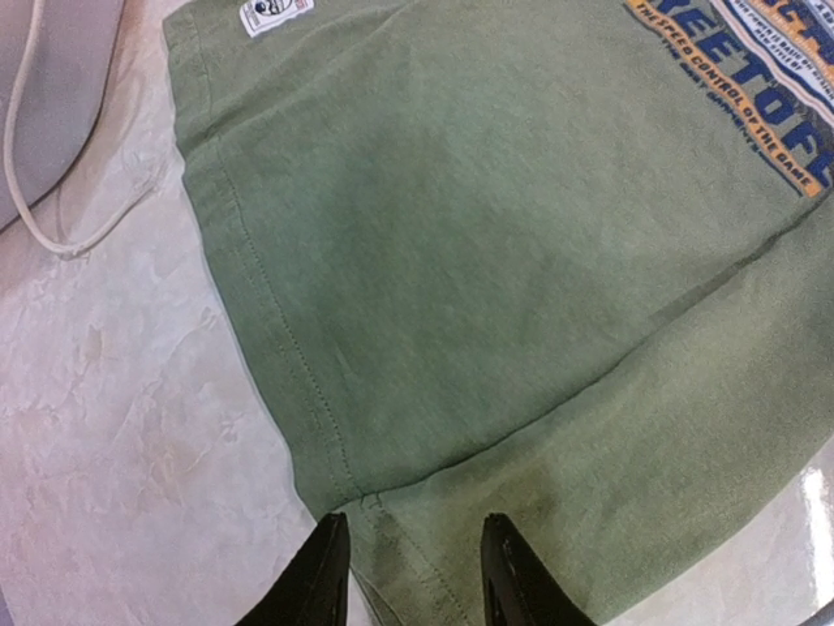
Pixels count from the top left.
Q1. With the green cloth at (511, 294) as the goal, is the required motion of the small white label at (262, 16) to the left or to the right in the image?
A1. right

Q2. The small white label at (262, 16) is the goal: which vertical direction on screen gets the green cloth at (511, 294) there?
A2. up

